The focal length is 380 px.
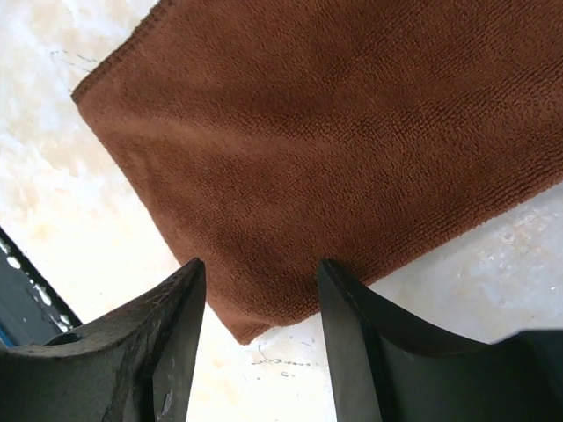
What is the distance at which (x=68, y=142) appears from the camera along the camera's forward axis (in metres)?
0.212

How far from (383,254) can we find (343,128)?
0.166 ft

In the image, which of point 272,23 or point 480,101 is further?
point 272,23

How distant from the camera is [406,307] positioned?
160 mm

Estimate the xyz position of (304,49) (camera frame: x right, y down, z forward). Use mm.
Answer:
(9, -61, 144)

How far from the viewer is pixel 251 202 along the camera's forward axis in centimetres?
16.3

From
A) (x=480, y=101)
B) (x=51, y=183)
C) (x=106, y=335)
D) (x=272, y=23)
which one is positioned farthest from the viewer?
(x=51, y=183)

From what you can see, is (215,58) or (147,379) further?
(215,58)

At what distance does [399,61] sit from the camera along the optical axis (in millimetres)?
133

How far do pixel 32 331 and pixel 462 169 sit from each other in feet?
0.942

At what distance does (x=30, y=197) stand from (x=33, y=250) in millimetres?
36

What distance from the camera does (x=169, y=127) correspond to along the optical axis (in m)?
0.169

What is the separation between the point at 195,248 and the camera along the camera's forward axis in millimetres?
175

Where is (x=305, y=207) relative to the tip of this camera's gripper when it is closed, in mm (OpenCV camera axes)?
(17, -23, 6)

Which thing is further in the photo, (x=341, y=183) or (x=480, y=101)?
(x=341, y=183)

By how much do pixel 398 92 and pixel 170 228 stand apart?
0.381ft

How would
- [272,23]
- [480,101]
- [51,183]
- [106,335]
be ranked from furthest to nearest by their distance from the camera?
[51,183], [272,23], [480,101], [106,335]

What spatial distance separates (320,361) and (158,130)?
13.2 cm

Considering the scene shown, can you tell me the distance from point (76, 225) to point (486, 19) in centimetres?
22.5

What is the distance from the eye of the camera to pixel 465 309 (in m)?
0.151

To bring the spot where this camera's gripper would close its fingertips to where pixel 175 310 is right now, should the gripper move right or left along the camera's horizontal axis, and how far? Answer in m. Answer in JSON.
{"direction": "left", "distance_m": 0.021}

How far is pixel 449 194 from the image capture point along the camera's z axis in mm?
135

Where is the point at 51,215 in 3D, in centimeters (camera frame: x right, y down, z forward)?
(-14.3, 0.3, 23.1)

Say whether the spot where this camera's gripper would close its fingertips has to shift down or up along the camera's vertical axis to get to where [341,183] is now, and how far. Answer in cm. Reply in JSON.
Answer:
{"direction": "up", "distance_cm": 3.2}

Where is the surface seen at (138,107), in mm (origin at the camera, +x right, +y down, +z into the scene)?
(-65, -47, 172)

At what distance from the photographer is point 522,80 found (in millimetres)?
121

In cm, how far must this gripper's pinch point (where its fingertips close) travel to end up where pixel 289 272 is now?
1.8
